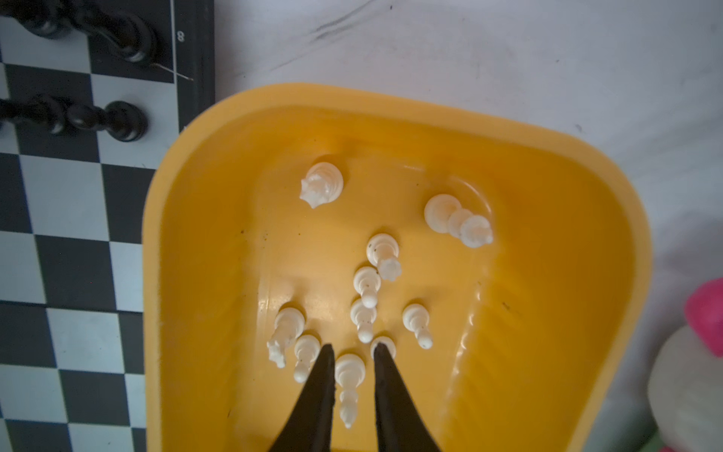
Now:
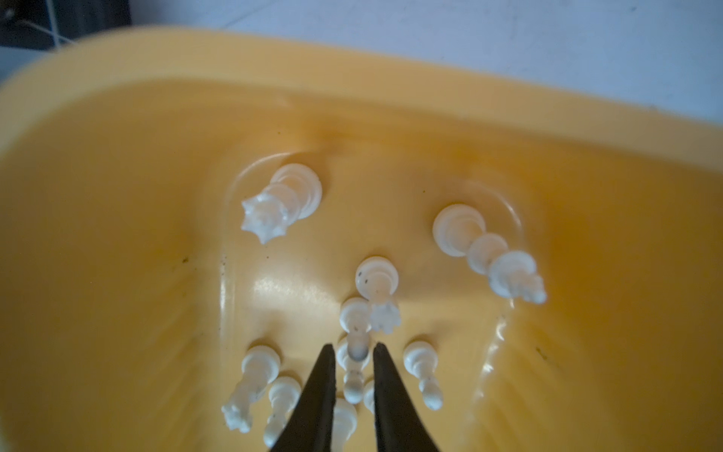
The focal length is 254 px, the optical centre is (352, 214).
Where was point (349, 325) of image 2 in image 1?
[361, 285]
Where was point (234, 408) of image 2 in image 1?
[276, 343]
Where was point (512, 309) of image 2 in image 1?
[485, 275]
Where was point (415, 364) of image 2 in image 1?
[411, 320]
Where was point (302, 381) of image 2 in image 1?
[320, 339]
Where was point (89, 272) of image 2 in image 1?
[202, 223]
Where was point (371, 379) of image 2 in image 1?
[376, 337]
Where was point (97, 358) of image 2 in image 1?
[196, 285]
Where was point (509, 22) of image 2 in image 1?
[474, 68]
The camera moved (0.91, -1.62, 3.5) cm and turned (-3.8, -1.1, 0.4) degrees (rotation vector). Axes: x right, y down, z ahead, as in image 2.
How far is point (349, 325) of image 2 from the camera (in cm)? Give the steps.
Same point in image 1: (361, 285)
Lens distortion: small
Without the rotation = (361, 285) rotated by (3.8, 1.1, -0.4) degrees = (366, 267)
Disparity in y = 267 − 325 = -58 px
Pixels from centre = 267 − 214 = 53 px
Depth = (focal length × move down − pixels from centre × move ahead) ÷ disparity = (254 × (-1.62) − 53 × 3.5) ÷ (-58) = (-411.48 − 185.5) ÷ (-58) = -596.98 ÷ (-58) = 10.3 cm
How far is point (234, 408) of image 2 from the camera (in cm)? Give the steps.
Same point in image 1: (276, 343)
Lens distortion: small, but non-square pixels can throw off triangulation
Depth ≈ 9.4 cm
